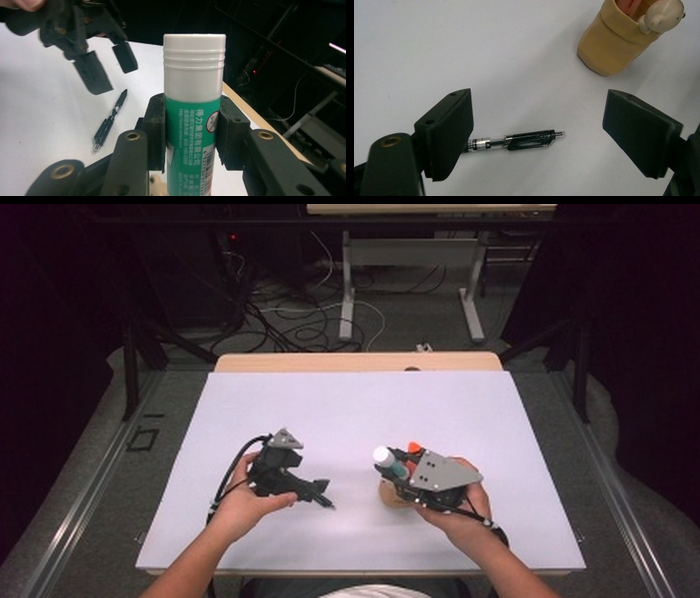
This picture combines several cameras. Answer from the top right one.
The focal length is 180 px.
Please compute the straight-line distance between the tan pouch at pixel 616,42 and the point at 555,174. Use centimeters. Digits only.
14.9
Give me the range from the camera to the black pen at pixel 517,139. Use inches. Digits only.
6.9
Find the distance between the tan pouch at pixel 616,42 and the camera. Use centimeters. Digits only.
18.5
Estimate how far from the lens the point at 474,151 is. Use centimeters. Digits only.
17.3
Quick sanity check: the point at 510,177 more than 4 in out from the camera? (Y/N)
Y
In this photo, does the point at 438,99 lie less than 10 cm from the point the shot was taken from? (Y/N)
N
